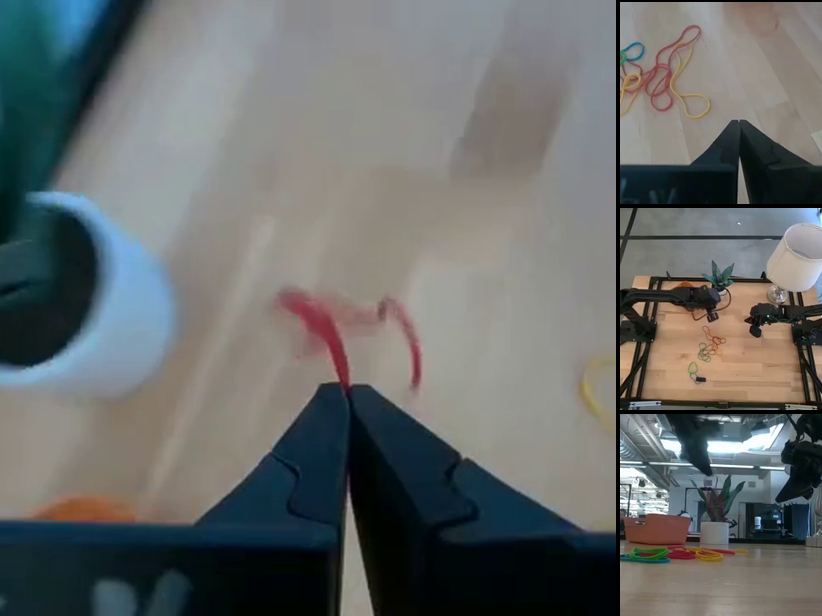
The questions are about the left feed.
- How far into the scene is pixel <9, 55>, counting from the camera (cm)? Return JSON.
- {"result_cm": 17.6}
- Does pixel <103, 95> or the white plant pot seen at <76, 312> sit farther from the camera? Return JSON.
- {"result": "pixel <103, 95>"}
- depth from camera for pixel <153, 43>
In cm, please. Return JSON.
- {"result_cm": 37.5}
